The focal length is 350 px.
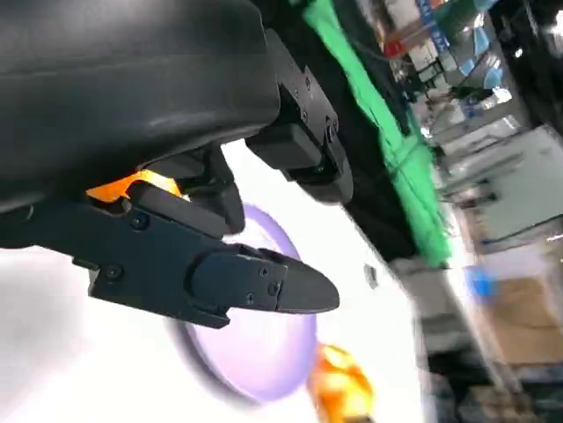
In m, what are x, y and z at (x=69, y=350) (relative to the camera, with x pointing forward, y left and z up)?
(0.206, 0.130, -0.083)

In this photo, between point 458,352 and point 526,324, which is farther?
point 458,352

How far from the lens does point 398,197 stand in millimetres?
900

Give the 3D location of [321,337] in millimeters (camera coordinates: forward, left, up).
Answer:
(450, -46, -163)

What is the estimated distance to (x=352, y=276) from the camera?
0.610 m

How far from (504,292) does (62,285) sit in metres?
1.463

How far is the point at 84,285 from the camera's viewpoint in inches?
8.97

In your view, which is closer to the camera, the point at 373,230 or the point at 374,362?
the point at 374,362

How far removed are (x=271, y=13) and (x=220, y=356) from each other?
2.085 feet

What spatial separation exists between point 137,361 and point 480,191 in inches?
56.87

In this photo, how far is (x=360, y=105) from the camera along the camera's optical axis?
0.782 m

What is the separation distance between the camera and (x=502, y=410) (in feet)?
4.717

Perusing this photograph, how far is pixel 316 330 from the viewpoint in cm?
39.6

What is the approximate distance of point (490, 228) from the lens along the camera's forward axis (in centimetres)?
125.3

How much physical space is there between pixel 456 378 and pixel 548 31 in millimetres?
4688

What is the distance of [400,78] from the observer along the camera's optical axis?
3.895 ft

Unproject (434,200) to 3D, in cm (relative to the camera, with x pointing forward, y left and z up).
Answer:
(108.2, -46.2, 3.9)

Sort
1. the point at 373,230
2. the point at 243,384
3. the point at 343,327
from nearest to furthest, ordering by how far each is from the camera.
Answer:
1. the point at 243,384
2. the point at 343,327
3. the point at 373,230

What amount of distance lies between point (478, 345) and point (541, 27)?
15.996 ft

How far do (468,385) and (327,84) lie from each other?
1515 millimetres

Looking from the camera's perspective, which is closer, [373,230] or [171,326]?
[171,326]

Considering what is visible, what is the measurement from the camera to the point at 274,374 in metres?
0.335

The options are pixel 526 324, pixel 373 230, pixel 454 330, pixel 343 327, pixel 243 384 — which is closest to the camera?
pixel 243 384
